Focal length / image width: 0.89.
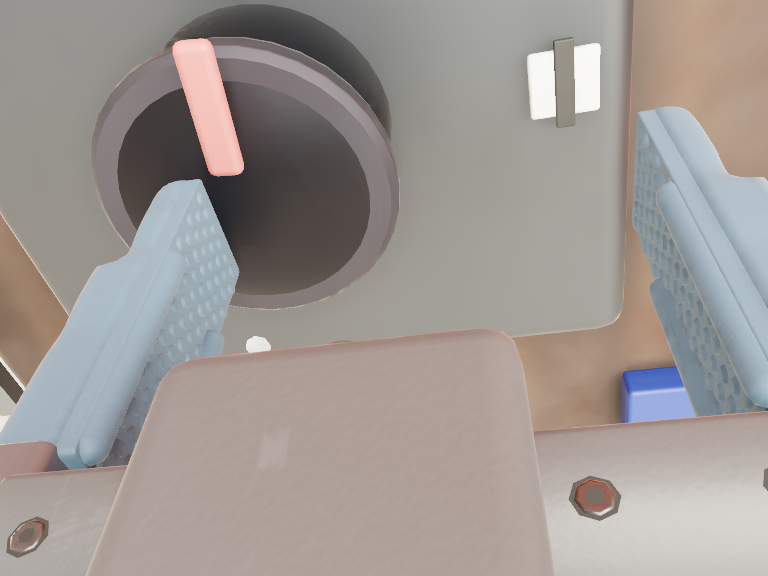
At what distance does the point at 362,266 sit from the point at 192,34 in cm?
6.8

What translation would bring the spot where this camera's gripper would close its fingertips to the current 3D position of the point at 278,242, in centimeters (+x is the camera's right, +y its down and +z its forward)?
(-3.3, 0.9, 1.0)

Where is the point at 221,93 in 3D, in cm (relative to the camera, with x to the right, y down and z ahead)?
(-3.3, -3.9, 13.9)

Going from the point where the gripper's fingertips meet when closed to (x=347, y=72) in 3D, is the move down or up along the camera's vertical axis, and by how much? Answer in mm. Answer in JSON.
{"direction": "up", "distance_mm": 30}

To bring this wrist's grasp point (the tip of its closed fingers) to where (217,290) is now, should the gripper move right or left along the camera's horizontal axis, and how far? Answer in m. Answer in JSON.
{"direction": "left", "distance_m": 0.046}

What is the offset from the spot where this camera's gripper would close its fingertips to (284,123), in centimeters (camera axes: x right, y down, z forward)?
(-2.9, -1.5, -0.9)

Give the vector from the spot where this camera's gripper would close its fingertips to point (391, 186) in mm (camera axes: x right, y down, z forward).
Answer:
(-6, -3, 3)

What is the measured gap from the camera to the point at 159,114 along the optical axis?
0.489ft

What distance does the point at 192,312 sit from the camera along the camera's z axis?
0.141 meters

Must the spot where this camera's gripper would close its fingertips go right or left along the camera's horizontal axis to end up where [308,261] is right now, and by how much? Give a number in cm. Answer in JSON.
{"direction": "left", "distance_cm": 2.7}

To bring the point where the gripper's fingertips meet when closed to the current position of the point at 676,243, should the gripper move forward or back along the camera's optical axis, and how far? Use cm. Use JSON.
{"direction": "back", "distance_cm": 4.5}

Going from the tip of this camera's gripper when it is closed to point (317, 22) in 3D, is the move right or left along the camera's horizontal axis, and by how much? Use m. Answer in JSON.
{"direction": "left", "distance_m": 0.024}

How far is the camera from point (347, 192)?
0.159 m

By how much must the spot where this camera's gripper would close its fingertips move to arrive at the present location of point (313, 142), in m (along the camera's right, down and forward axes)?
(-0.023, -0.012, -0.006)

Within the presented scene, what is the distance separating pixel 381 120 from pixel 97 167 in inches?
2.68

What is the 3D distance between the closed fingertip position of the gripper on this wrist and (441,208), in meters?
0.052

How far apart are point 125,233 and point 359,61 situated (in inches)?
2.87

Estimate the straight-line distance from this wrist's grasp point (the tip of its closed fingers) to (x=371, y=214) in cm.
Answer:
1.4

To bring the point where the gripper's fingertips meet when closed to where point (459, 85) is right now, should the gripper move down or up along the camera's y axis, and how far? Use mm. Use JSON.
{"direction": "up", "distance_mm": 34}

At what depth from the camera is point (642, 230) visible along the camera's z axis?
0.475ft
